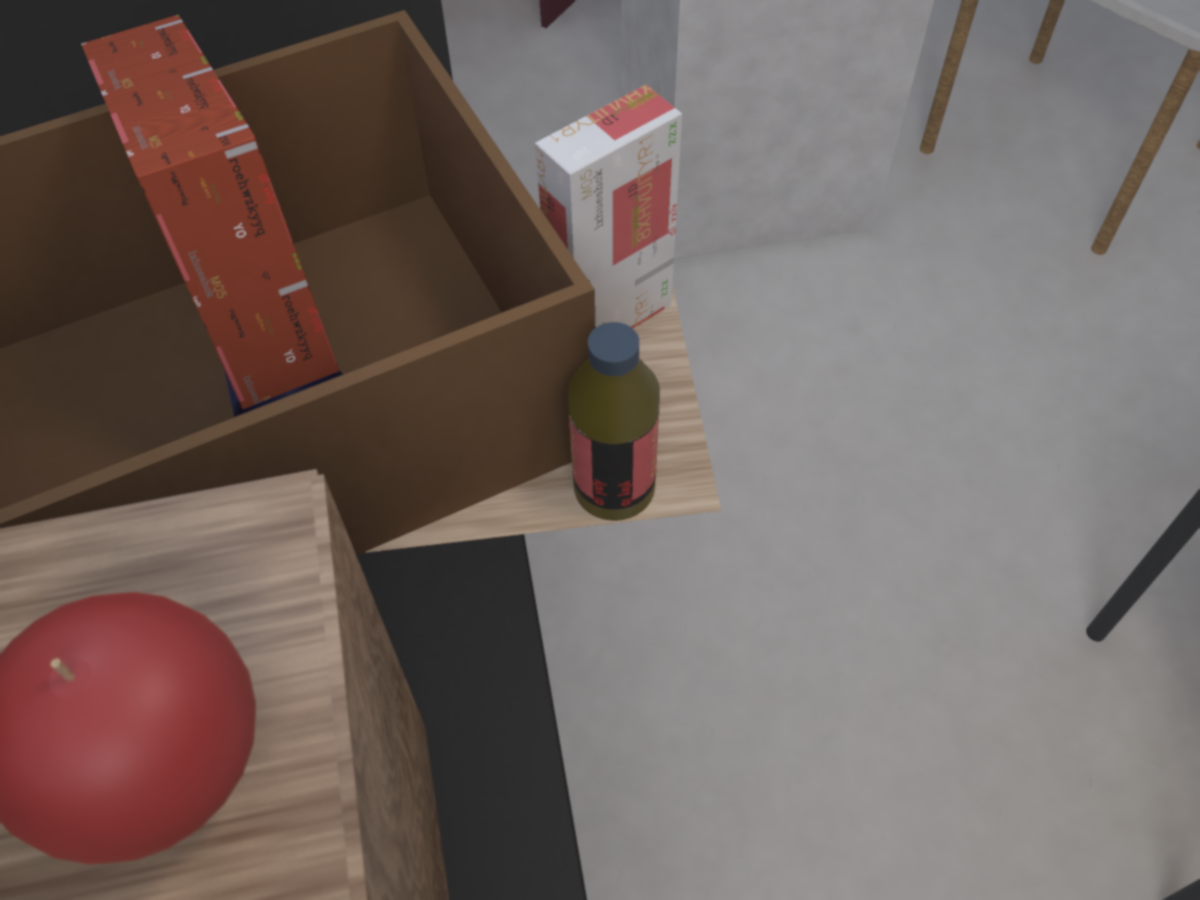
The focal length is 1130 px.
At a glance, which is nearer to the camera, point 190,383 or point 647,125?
point 647,125

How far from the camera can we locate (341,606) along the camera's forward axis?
0.433m

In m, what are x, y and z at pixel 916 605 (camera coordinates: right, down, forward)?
(0.466, 0.229, 1.669)

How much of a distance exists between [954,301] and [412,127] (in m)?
1.351

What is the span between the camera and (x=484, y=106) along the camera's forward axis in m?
2.297

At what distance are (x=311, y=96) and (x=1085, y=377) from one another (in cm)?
149.0

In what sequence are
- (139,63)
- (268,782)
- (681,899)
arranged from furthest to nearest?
(681,899)
(139,63)
(268,782)

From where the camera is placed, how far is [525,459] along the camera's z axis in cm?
76.7

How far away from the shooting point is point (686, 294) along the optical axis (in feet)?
6.595

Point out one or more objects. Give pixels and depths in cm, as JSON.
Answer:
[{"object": "bottle", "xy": [614, 425], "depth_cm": 67.9}]

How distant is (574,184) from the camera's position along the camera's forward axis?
2.304 ft

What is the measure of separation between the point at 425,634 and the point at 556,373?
187 millimetres

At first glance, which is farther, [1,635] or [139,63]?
[139,63]

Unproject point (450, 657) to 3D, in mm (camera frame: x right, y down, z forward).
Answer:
(-95, 131, 718)

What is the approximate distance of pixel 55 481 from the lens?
79.1 centimetres

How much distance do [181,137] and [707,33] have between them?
1204 millimetres

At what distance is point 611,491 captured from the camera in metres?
0.740

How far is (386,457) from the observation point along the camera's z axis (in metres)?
0.691
